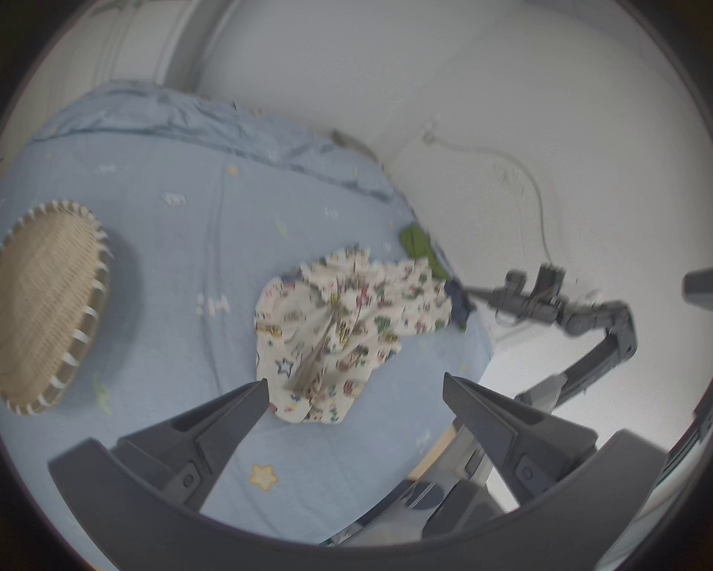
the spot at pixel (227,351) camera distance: 223 millimetres
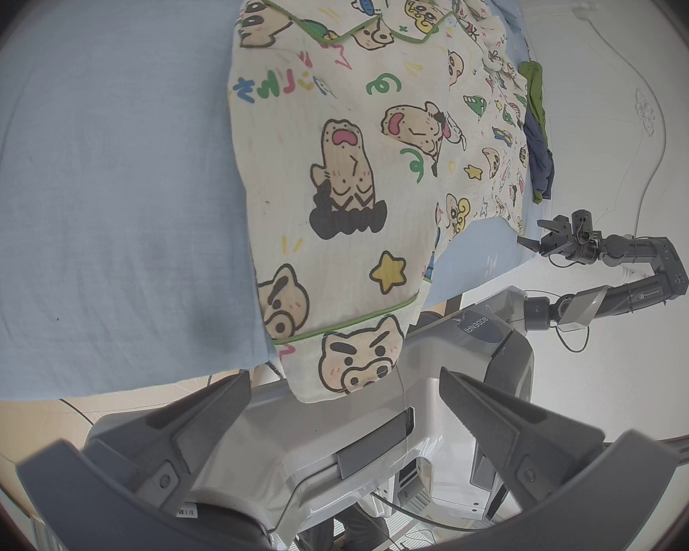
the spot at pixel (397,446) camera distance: 162 millimetres
